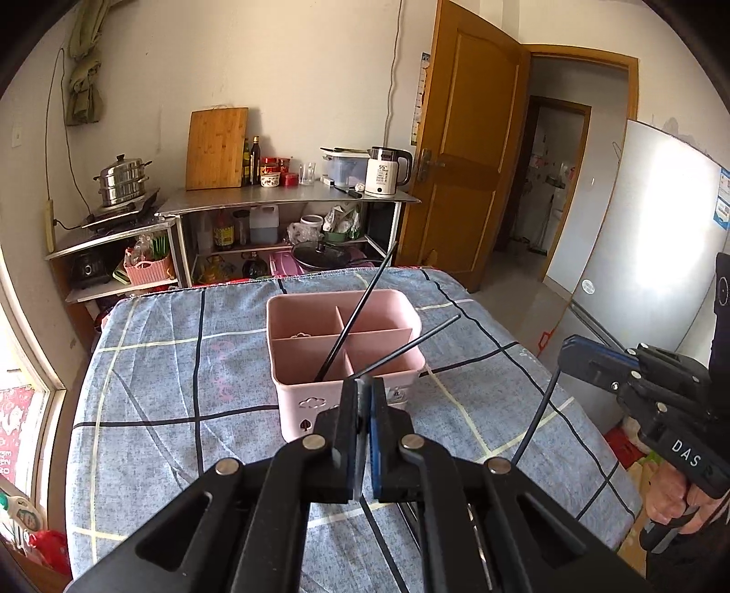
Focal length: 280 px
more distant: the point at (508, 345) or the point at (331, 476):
The point at (508, 345).
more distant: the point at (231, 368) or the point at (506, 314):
The point at (506, 314).
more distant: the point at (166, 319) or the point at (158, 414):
The point at (166, 319).
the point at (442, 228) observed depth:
63 in.
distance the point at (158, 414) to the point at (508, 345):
23 in.
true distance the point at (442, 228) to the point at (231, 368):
60 in.
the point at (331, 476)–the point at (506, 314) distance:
85 in.
